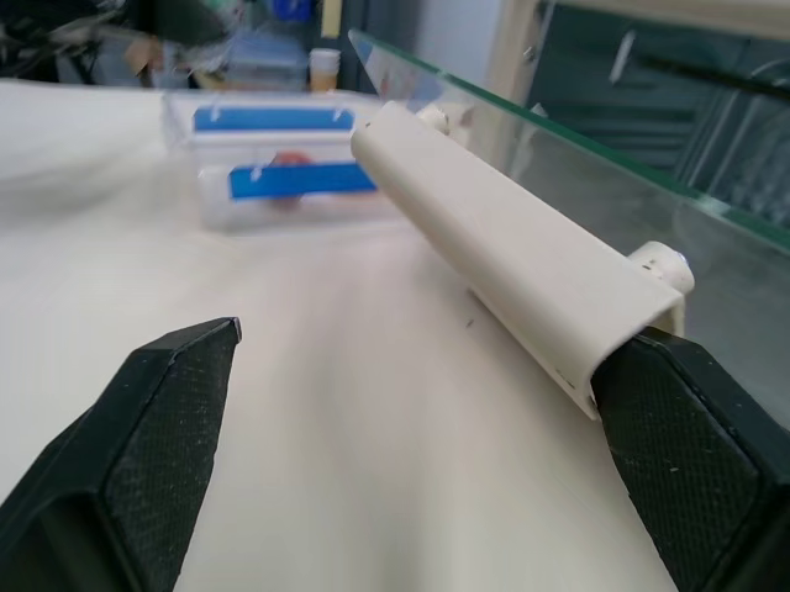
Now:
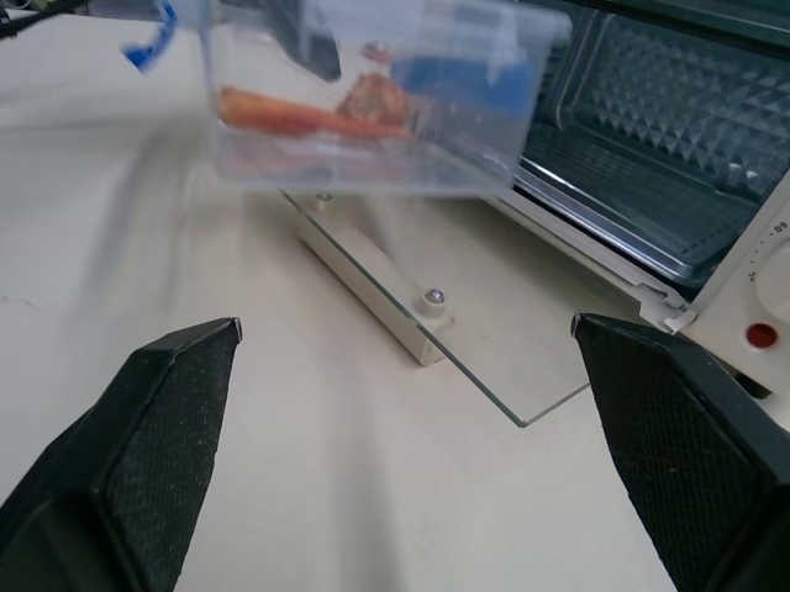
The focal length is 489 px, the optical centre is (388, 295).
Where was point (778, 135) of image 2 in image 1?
out of view
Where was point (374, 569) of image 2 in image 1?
out of view
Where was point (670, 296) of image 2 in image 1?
out of view
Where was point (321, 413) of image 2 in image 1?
out of view
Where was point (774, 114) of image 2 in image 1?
out of view
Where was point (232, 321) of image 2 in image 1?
on the gripper
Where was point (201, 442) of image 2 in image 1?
on the gripper
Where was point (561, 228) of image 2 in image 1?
hidden
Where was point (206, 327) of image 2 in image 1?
on the gripper
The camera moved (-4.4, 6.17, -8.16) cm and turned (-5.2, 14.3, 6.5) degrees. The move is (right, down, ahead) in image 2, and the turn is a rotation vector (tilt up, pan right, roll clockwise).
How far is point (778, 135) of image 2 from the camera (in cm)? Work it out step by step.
Match in image 1: out of view, so can't triangulate
Estimated depth ~ 35.8 cm
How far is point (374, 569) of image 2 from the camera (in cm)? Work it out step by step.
Match in image 1: out of view, so can't triangulate
Estimated depth ~ 16.1 cm
